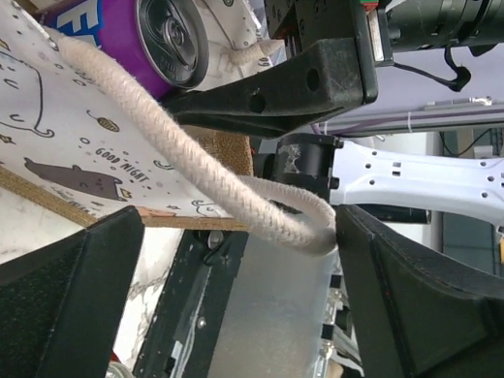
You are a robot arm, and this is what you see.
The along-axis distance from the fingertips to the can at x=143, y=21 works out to 7 centimetres.
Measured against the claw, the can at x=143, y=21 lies left.
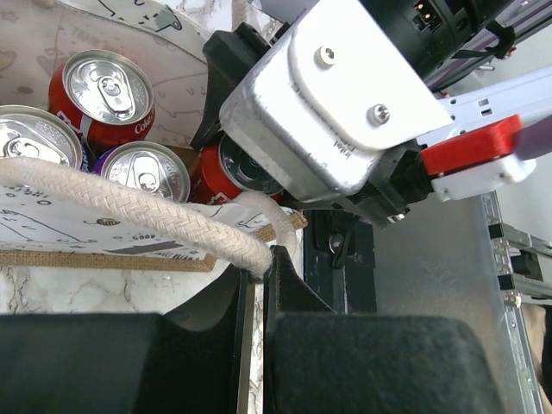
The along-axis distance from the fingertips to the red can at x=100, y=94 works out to 11 centimetres.
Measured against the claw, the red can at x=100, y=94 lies left.
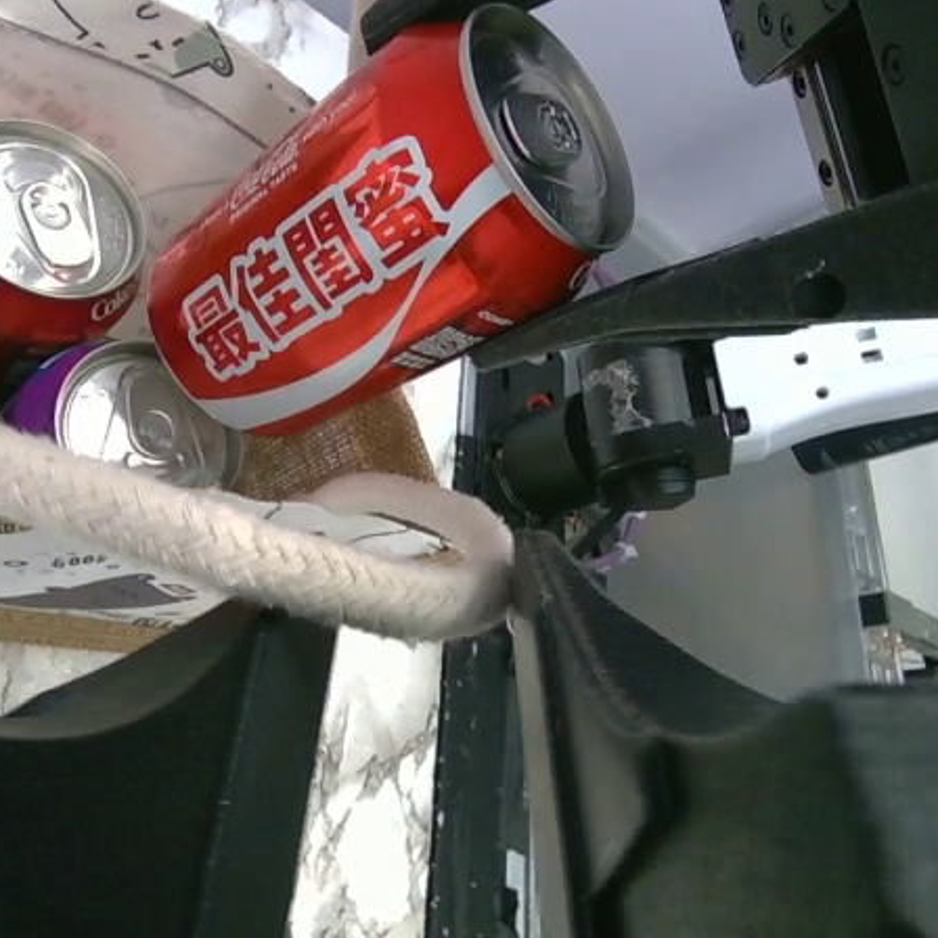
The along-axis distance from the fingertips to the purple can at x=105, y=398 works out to 7 centimetres.
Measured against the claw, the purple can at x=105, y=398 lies left.
